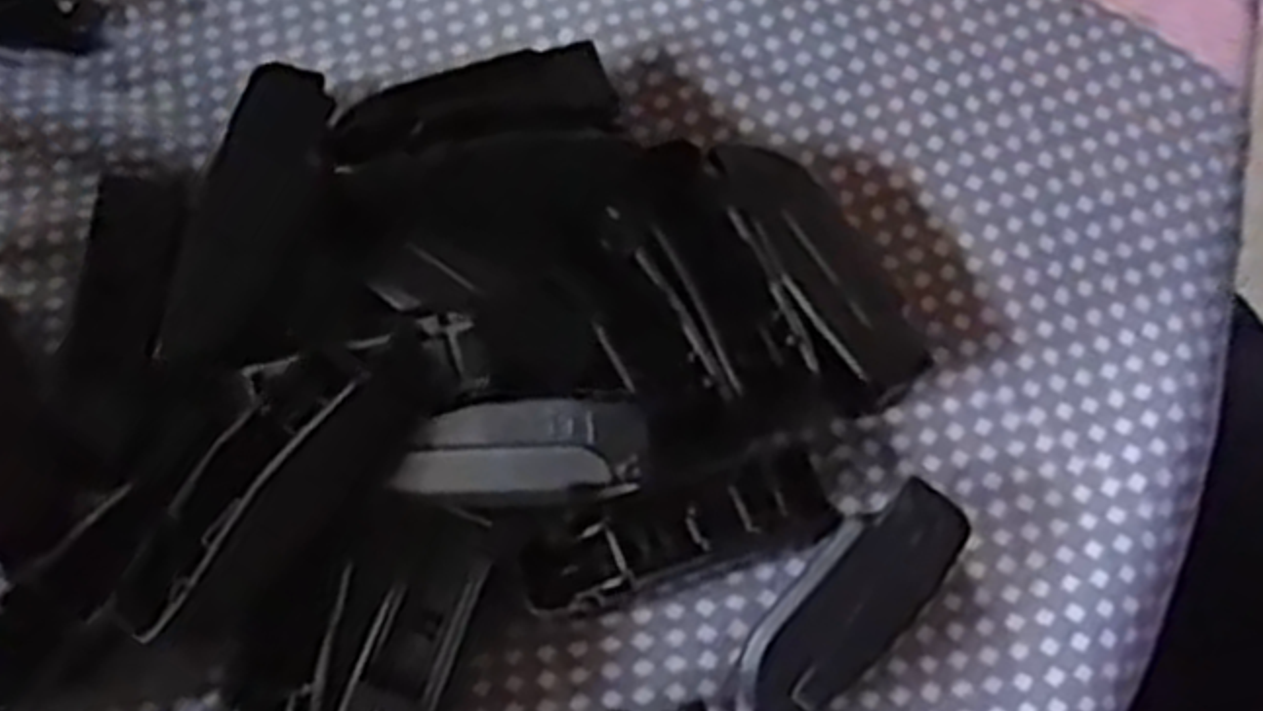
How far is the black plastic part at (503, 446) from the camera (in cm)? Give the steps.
Opposite edges: (398, 464), (649, 454)
True size ~ 4.2 cm
Size in pixels = sqrt((649 - 398)**2 + (464 - 454)**2) = 251 px
Focal length ~ 1510 px
Distance from the camera = focal length * true size / size in pixels = 1510 * 4.2 / 251 = 25.3 cm
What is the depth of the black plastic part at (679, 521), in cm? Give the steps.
Opposite edges: (521, 585), (824, 487)
True size ~ 5.5 cm
Size in pixels = sqrt((824 - 521)**2 + (585 - 487)**2) = 318 px
Distance from the camera = focal length * true size / size in pixels = 1510 * 5.5 / 318 = 26.1 cm
